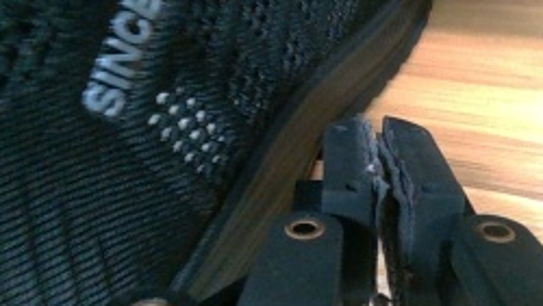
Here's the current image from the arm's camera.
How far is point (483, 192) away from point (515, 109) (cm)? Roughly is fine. 4
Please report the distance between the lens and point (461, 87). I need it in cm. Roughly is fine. 16
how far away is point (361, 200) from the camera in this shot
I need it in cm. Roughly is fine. 8
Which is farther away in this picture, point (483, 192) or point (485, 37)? point (485, 37)
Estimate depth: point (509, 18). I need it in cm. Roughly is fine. 17
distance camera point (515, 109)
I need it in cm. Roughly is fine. 15
